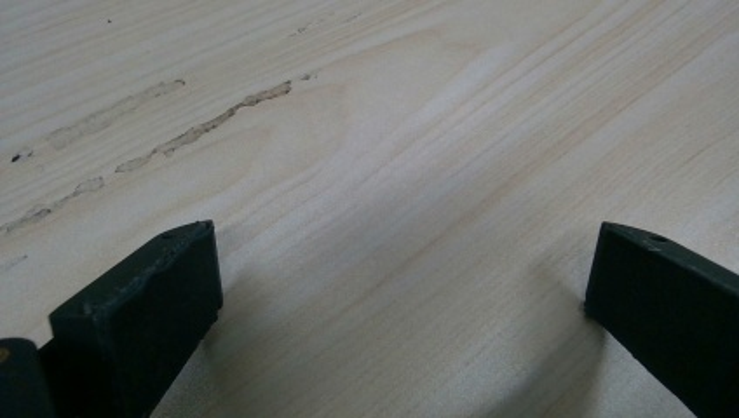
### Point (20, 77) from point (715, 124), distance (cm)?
24.4cm

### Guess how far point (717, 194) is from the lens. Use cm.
11.8cm

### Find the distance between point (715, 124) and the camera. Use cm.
12.9cm

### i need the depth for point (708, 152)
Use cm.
12.5cm

